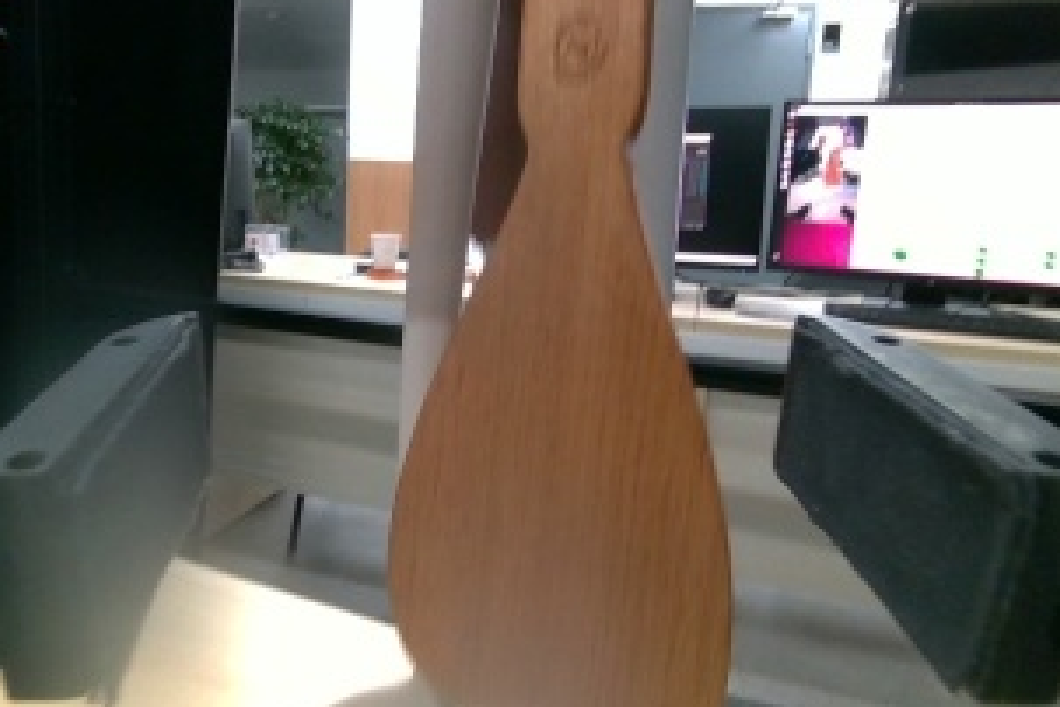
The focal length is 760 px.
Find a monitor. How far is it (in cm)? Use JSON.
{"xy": [949, 194], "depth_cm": 141.6}
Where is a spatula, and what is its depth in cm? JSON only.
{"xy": [557, 523], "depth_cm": 15.5}
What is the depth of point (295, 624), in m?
0.537
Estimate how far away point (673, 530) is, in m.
0.144
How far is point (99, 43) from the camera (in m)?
1.381
